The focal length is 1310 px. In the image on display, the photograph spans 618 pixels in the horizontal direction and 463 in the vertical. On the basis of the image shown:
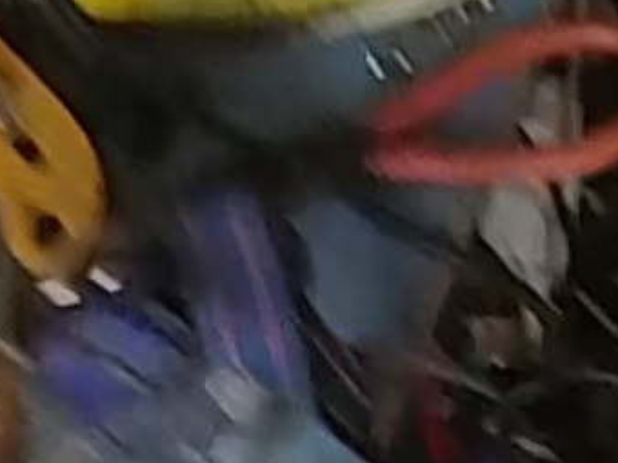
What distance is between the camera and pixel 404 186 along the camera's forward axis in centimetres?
38.7

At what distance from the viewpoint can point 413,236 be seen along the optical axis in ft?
1.263

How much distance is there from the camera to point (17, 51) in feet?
1.382

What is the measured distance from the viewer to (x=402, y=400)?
369 millimetres

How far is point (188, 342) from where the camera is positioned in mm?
302

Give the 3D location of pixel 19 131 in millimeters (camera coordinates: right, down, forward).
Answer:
(-85, -30, 410)

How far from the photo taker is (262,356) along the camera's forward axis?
305 millimetres

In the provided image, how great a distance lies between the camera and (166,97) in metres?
0.413

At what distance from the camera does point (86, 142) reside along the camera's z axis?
0.408 m

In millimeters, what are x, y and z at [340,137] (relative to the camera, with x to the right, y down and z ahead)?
(10, -28, 395)

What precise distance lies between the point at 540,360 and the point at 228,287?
451 mm

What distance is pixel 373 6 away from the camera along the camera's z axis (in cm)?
40.4

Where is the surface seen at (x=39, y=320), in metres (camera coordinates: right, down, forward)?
(-0.076, 0.026, 0.391)
